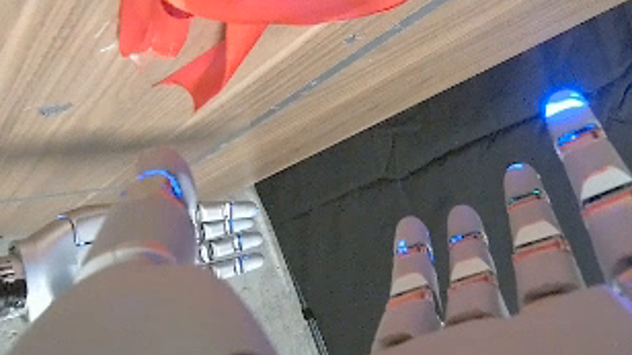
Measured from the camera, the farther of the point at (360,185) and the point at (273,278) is the point at (273,278).
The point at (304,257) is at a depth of 40.4 in.
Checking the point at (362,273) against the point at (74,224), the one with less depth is the point at (74,224).
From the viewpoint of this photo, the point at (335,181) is 36.1 in away.
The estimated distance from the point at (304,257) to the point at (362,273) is 6.2 in.
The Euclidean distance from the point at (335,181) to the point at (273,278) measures 11.1 in.
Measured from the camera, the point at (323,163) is 36.6 in away.
